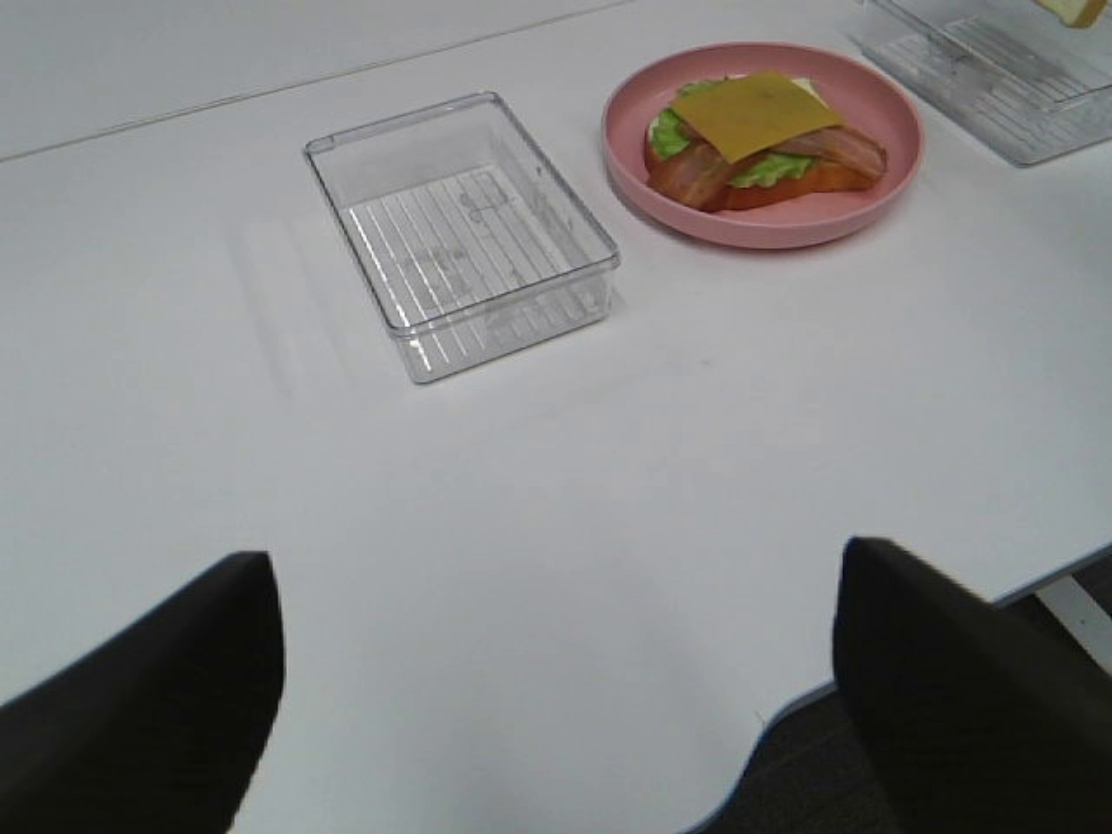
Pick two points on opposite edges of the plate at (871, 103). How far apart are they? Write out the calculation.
Actual size ~ 20.2 cm
Opposite edges: (605, 145), (921, 145)
Apparent size = 921 - 605 = 316 px
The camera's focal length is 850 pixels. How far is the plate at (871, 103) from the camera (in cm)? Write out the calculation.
Distance from the camera = focal length * actual size / apparent size = 850 * 20.2 / 316 = 54.3 cm
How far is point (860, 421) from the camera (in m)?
0.440
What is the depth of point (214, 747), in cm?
9.9
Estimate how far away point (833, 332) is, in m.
0.483
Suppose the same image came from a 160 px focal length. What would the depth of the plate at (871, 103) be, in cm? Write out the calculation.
Distance from the camera = focal length * actual size / apparent size = 160 * 20.2 / 316 = 10.2 cm
